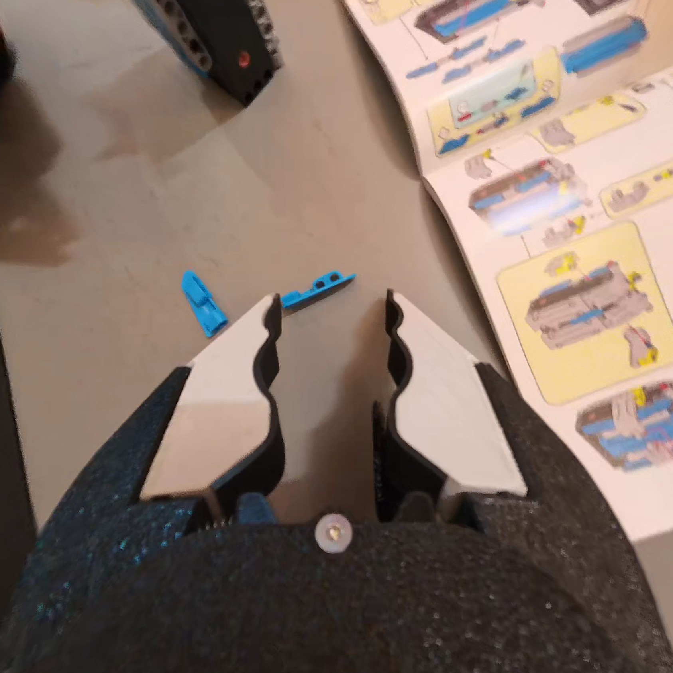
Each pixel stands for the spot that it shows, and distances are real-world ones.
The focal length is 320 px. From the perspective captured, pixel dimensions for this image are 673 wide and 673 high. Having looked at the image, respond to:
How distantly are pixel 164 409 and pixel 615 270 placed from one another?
0.18 m

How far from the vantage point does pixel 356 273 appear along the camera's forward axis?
158 mm

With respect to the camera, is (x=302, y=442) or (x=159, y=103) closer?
(x=302, y=442)

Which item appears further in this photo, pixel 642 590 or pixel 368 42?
pixel 368 42

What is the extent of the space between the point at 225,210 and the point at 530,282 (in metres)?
0.16

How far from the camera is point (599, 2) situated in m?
0.13

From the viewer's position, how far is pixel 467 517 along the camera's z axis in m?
0.06

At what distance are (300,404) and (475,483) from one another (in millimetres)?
112

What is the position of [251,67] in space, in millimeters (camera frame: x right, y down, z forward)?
(-44, -139, 162)

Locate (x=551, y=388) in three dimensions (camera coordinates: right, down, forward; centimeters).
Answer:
(9.5, 2.3, 14.2)

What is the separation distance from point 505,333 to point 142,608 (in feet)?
0.48

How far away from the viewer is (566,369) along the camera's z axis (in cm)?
14.1

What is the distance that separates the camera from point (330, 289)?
0.16 meters

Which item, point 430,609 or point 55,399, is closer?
point 430,609

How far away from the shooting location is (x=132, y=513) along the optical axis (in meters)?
0.06

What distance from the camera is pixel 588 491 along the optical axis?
6.2 centimetres

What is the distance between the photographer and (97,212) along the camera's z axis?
7.48 inches

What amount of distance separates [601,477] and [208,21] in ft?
0.84

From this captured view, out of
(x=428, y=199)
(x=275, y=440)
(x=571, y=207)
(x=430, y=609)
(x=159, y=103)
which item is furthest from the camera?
(x=159, y=103)

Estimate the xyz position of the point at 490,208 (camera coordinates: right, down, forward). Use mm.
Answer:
(68, -57, 140)

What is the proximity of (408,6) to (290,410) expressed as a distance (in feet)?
0.68

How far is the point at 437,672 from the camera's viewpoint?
0.04 metres

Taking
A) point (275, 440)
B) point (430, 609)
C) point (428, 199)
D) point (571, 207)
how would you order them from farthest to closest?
point (428, 199)
point (571, 207)
point (275, 440)
point (430, 609)
